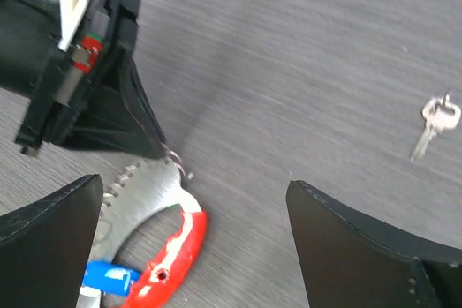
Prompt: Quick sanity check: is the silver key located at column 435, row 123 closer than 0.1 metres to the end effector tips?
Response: no

